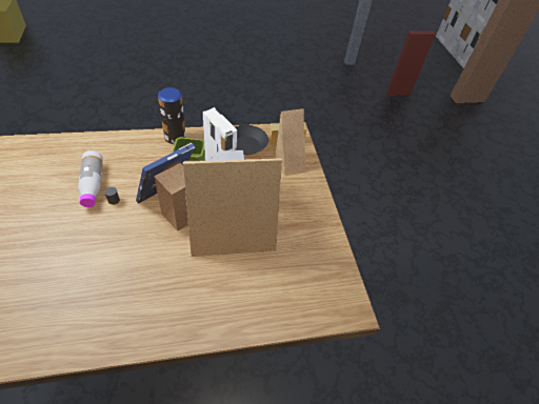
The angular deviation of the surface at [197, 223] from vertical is 17 degrees.
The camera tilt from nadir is 40 degrees.
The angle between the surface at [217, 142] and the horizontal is 90 degrees.
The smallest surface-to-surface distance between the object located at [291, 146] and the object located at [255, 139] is 1 inch.
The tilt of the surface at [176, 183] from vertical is 89 degrees.
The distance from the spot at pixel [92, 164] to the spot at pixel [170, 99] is 9 inches.
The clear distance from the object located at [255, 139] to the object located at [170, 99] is 4 inches.
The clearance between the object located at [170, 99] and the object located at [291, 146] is 9 inches.
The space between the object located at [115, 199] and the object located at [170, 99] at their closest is 8 inches.
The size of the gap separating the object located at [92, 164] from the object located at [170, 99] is 6 inches.
